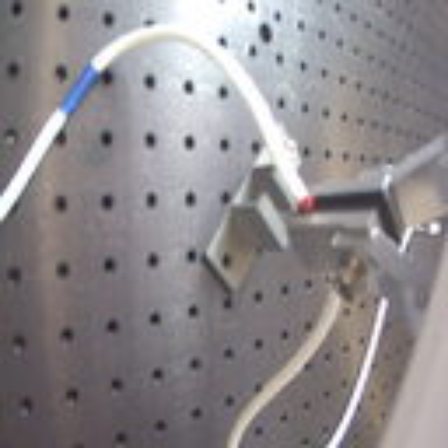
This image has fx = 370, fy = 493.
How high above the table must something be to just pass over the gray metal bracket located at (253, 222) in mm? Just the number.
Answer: 29
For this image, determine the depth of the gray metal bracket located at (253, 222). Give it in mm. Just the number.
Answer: 215
